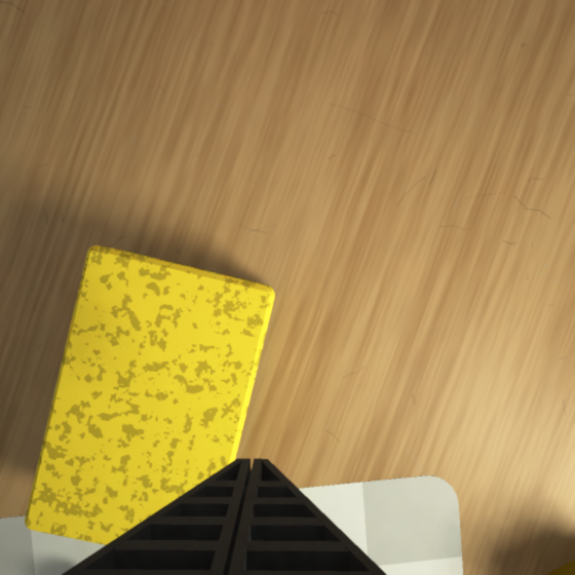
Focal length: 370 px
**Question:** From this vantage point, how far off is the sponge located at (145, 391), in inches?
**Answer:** Maybe 5.5 in.

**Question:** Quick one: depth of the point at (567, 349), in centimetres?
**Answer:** Its depth is about 17.6 cm.

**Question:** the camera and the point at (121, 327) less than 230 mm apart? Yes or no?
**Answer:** yes

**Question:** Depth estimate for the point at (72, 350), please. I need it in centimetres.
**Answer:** 13.7 cm, roughly.

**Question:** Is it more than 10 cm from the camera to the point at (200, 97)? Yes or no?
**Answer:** yes

